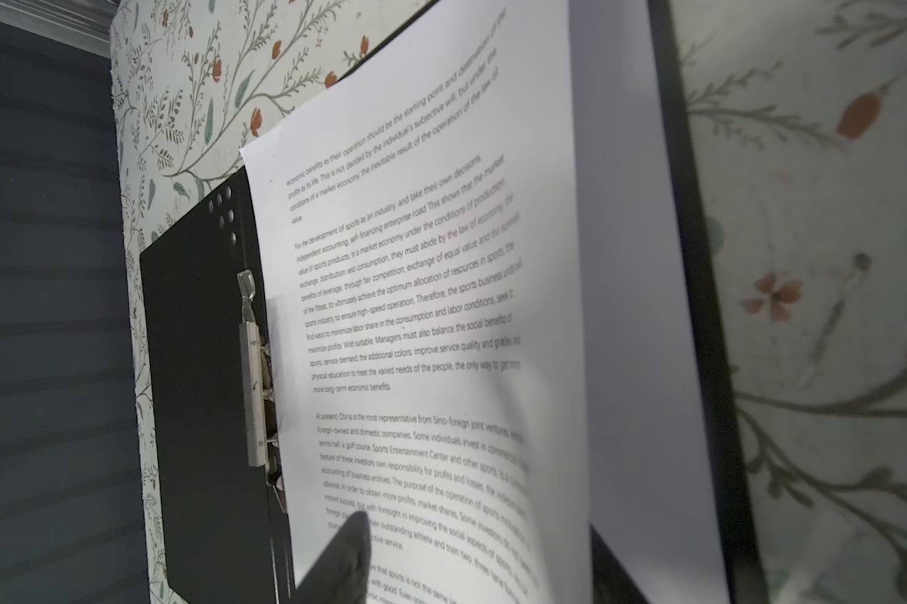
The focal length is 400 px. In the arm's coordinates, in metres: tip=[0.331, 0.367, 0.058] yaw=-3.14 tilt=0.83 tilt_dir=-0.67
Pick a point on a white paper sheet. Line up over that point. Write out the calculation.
White paper sheet: at (414, 178)
Where the gripper would land: (551, 476)
Gap right in the picture ≈ -0.057 m
Gap up in the picture ≈ 0.099 m
Picture right, in the arm's axes = (cos(yaw), sin(yaw)) = (cos(-3.14), sin(-3.14)) = (-1.000, -0.002)
Picture up, in the arm's axes = (-sin(yaw), cos(yaw)) = (0.002, -1.000)
Move = gap right × picture right + gap up × picture up = -0.057 × (-1.000, -0.002) + 0.099 × (0.002, -1.000) = (0.057, -0.099) m
New position = tip + move = (0.331, 0.367) + (0.057, -0.099) = (0.388, 0.268) m
Distance to move = √(0.057² + (-0.099)²) = 0.114 m
Lined up already (within 0.02 m)? 0.114 ≥ 0.02, so no
